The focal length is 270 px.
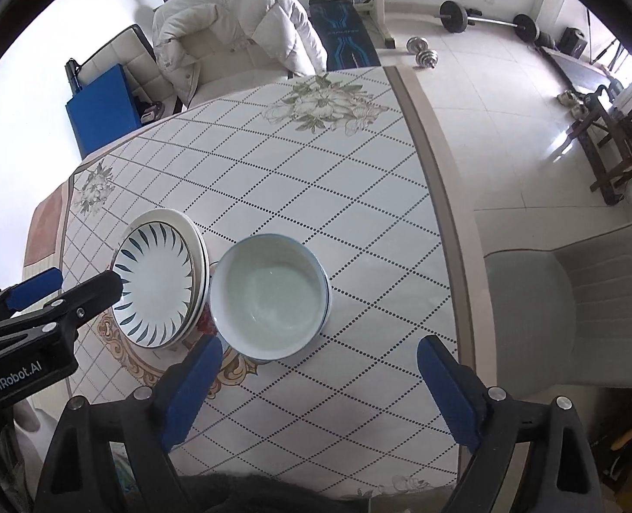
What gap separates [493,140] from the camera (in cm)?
104.0

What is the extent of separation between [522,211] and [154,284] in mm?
1357

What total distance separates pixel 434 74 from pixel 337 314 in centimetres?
154.9

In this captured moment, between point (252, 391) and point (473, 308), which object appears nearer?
point (473, 308)

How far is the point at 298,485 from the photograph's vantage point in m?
0.269

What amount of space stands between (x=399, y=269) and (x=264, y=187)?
211 mm

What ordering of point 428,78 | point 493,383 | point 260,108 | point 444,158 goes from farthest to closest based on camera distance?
point 428,78
point 260,108
point 444,158
point 493,383

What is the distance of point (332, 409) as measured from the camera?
28.9 centimetres

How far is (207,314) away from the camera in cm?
33.8

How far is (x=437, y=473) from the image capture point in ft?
0.797

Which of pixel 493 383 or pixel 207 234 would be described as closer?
pixel 493 383

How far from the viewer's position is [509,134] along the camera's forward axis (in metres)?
1.032

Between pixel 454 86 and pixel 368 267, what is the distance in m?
1.454

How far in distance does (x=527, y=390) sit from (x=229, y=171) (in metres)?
0.827

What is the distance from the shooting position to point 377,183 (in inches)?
13.21

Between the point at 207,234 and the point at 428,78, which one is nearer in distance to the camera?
the point at 207,234

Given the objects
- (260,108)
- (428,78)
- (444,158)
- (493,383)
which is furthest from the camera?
(428,78)

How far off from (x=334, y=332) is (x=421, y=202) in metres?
0.197

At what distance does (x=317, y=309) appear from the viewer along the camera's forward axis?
0.279 metres

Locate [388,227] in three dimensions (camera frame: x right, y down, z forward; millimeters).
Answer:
(89, -36, 322)

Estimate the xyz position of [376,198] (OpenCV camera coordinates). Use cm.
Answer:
(7.6, -7.4, 33.2)

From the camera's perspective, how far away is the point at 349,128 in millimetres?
359

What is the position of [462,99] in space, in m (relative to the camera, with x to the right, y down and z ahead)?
(0.791, -0.862, 1.109)
